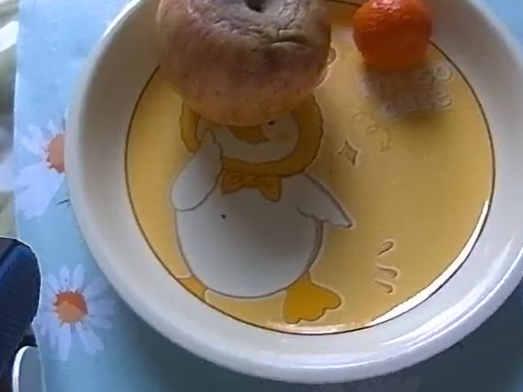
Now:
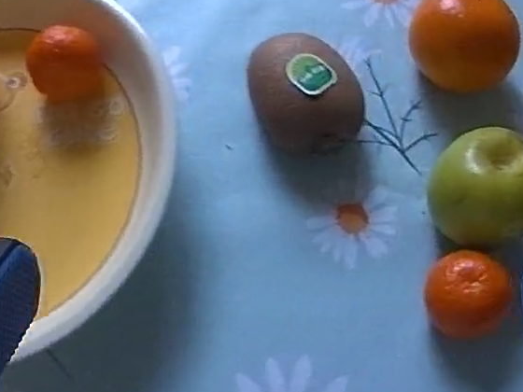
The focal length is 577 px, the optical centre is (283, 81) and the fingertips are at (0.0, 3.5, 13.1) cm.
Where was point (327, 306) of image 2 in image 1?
out of view
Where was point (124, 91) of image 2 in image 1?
[447, 56]
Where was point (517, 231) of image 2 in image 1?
out of view
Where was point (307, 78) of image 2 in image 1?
out of view
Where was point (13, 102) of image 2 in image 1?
[327, 75]
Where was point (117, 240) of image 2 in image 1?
[488, 204]
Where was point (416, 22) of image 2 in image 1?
out of view
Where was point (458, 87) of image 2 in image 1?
out of view
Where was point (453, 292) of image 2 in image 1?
out of view
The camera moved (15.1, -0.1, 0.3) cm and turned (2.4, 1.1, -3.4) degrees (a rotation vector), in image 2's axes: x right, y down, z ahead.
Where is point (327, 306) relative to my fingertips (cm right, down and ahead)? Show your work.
Same point in image 1: out of view, so can't triangulate
Depth ≈ 23.0 cm
Right of the camera ≈ 1.8 cm
Down from the camera ≈ 9.5 cm
Offset = (right, down, depth) − fingertips = (1.8, 9.5, 23.0) − (0.0, 3.5, 13.1) = (1.8, 6.0, 9.9) cm
Between the fingers? no
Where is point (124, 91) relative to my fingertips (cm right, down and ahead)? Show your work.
Same point in image 1: (447, 56)
Lens distortion: small
Without the rotation = (447, 56) rotated by (-2.4, -1.1, 3.4) degrees = (435, 90)
Disparity in x = 435 − 124 = 311 px
Pixels from centre = 435 − 283 = 152 px
Depth = (focal length × move right − pixels from centre × move ahead) ÷ disparity = (577 × 15.1 − 152 × 0.3) ÷ 311 = (8712.7 − 45.6) ÷ 311 = 8667.1 ÷ 311 = 27.9 cm
Right of the camera ≈ -7.9 cm
Down from the camera ≈ 0.5 cm
Offset = (right, down, depth) − fingertips = (-7.9, 0.5, 27.9) − (0.0, 3.5, 13.1) = (-7.9, -3.0, 14.8) cm
Between the fingers? no
